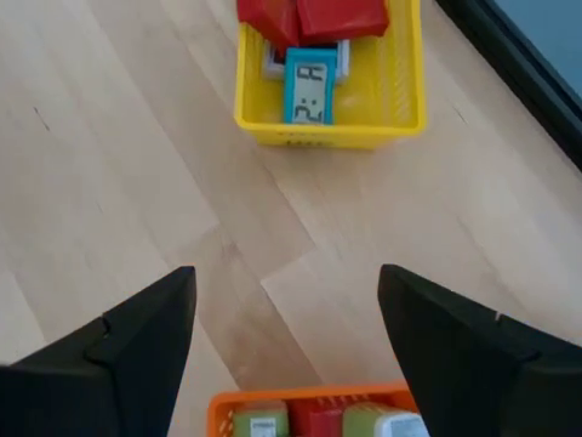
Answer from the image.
Q: Is the orange bin near x=387, y=393 located right or left of the gripper in the camera view?
A: Right
Q: Left or right in the image: which way should the yellow bin near x=380, y=108 be moved to line up with the gripper?
A: Left
Q: Which vertical direction in the frame gets the orange bin near x=387, y=393 over to the yellow bin near x=380, y=108?
A: Up
